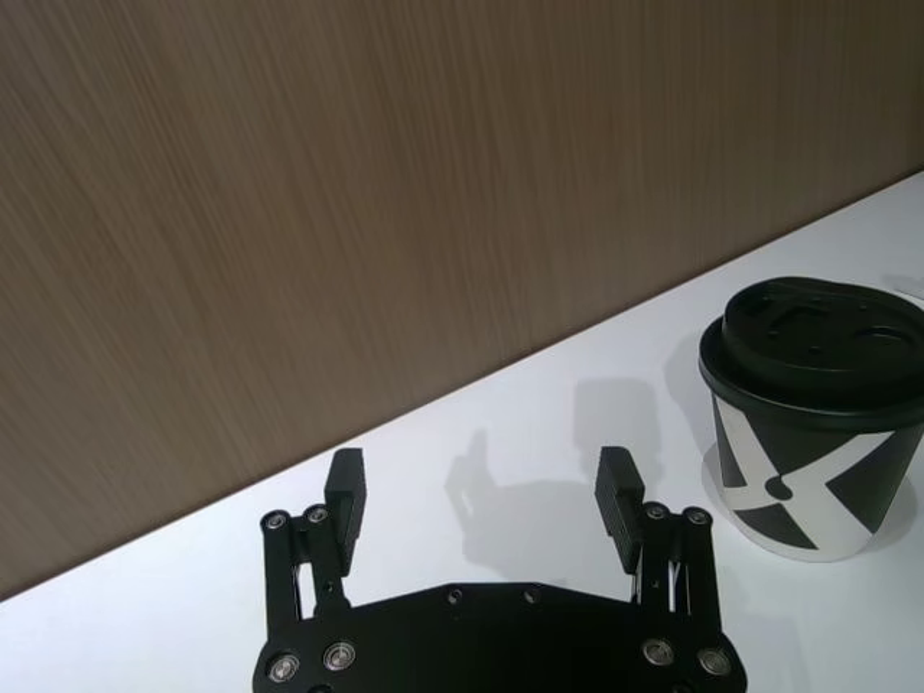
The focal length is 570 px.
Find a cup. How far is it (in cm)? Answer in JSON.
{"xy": [809, 419], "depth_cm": 20.2}
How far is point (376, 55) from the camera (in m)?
0.321
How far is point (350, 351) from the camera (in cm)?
38.6
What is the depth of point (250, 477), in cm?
38.6
